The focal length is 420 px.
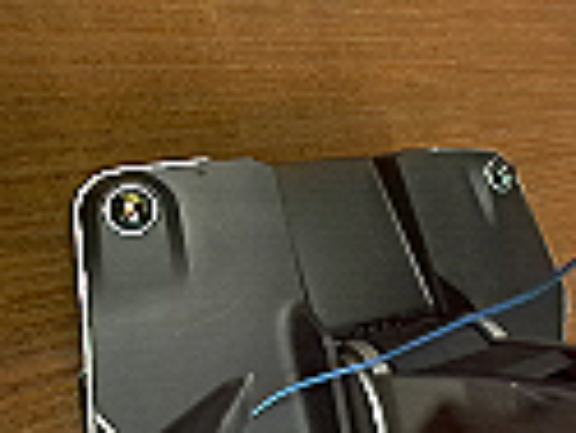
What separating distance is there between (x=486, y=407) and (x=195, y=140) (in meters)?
0.52

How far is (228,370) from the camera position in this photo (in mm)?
429

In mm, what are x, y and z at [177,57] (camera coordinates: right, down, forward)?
(-205, -297, 794)

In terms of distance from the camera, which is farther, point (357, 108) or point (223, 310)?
point (357, 108)

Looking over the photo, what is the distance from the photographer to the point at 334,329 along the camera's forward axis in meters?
0.50

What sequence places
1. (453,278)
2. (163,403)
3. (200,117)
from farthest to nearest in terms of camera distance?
(200,117) > (453,278) > (163,403)

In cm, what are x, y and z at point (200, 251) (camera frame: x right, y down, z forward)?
(-9.6, 3.8, 46.8)

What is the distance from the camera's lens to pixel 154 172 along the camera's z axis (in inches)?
18.96

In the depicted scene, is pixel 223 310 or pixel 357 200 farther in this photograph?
pixel 357 200

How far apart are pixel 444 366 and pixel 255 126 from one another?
473mm

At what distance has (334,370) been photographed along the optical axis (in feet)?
1.32

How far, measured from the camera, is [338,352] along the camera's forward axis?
425 mm

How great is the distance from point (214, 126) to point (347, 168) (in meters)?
0.23

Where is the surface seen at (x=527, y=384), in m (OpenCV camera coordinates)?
(0.151, 0.106, 0.254)

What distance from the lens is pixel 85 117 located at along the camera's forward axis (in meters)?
0.71

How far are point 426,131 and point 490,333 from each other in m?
0.42

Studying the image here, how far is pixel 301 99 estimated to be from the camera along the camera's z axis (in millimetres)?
737

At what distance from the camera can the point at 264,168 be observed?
1.748ft

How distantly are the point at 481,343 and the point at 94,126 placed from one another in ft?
2.08

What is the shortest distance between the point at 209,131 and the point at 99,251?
0.29 metres

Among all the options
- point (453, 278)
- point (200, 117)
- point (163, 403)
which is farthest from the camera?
point (200, 117)

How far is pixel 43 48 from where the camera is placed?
2.503 ft

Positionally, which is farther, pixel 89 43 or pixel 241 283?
pixel 89 43
